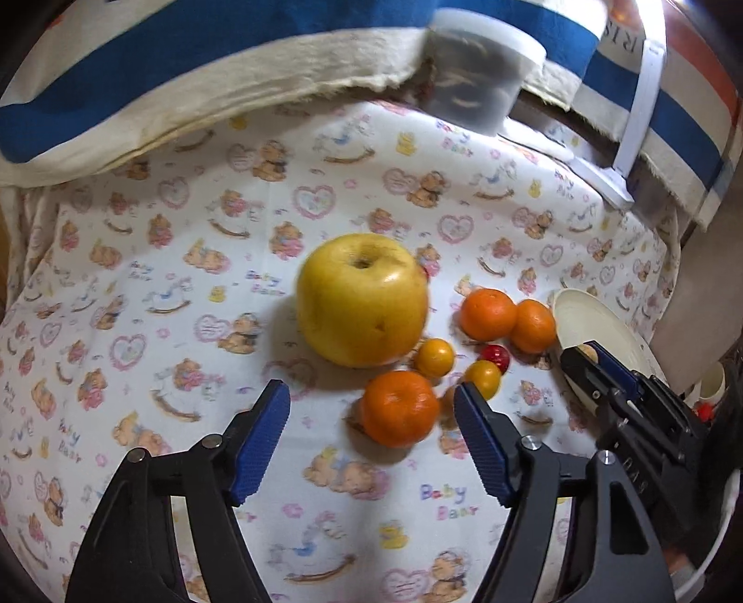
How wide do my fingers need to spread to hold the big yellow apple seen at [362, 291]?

7.7 centimetres

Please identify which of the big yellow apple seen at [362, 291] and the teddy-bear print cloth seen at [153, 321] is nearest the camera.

The big yellow apple

